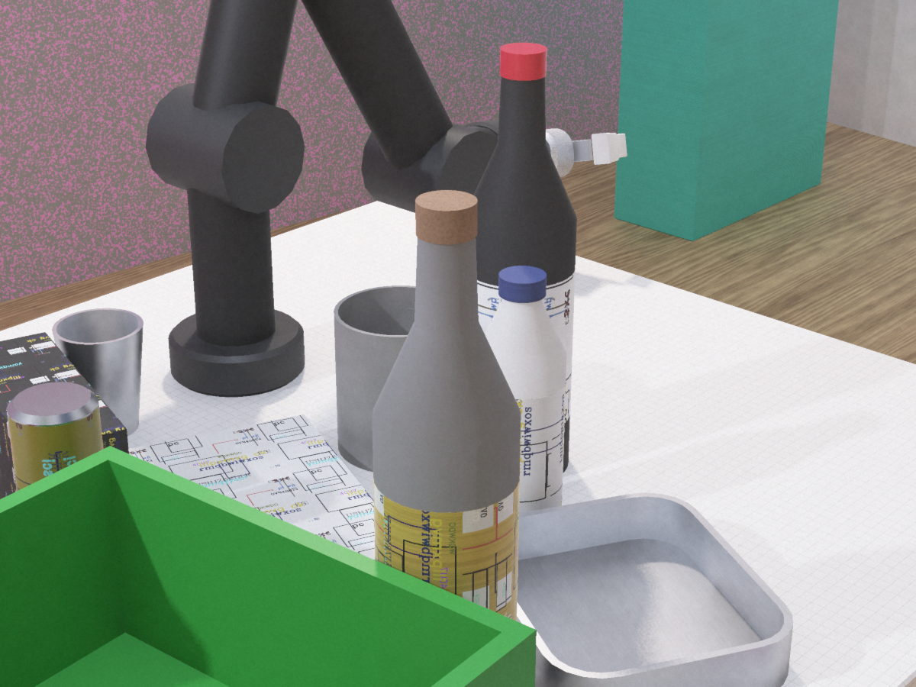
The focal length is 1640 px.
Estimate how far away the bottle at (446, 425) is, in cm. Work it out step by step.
Physical span ≈ 20.4 cm
Edges: (446, 190), (446, 590)
Span in the image = 590 - 190 = 400 px
Depth = focal length × physical span / span in the image = 1640 × 20.4 / 400 = 83.6 cm
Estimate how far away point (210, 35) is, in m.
1.202
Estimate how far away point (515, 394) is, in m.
1.025
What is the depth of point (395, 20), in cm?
127.1
